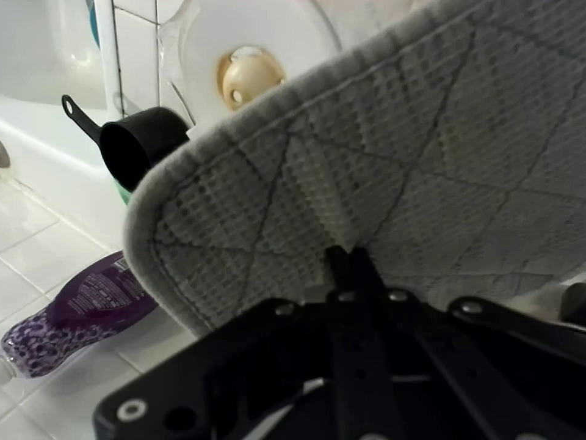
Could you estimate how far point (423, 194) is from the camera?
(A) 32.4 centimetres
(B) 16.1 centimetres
(B)
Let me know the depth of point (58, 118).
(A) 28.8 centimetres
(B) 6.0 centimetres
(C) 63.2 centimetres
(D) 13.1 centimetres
(C)
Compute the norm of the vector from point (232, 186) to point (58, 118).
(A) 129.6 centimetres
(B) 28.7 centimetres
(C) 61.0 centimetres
(C)
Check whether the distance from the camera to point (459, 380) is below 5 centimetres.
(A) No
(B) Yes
(A)
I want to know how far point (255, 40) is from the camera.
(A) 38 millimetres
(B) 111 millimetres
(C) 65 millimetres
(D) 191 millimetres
(D)
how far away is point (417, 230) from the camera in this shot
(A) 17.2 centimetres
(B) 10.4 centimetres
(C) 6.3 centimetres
(A)
